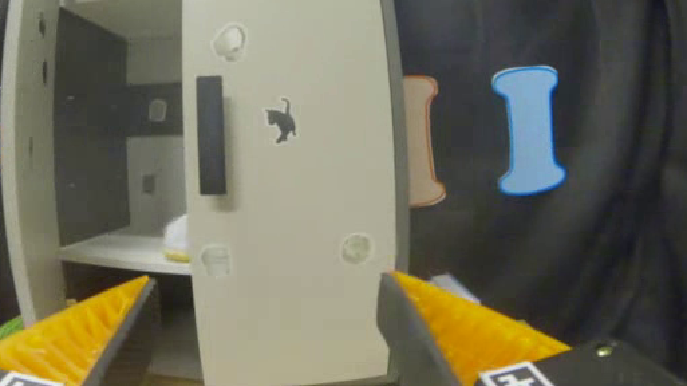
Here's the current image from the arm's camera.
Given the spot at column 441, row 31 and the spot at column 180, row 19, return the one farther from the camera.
It's the spot at column 441, row 31.
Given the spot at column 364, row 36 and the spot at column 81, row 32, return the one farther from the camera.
It's the spot at column 81, row 32.
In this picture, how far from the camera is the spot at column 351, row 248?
Maybe 0.513m.
